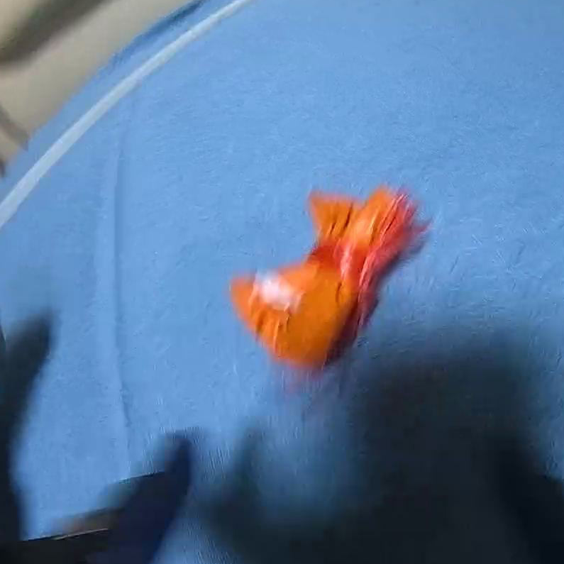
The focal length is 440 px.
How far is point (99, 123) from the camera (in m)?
0.37
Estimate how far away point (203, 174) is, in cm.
24.5
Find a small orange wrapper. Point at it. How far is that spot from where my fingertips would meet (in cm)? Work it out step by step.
Where the fingertips would meet: pixel (343, 432), depth ~ 12.9 cm
Small orange wrapper: pixel (328, 283), depth ~ 15.0 cm
Forward = object depth - fingertip depth = 15.0 - 12.9 = 2.1 cm
Right of the fingertips ~ -0.5 cm
Down from the fingertips ~ -4.7 cm
Straight-line distance = sqrt(forward**2 + right**2 + down**2) = sqrt(2.1**2 + (-0.5)**2 + (-4.7)**2) = 5.2 cm
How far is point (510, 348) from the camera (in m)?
0.14
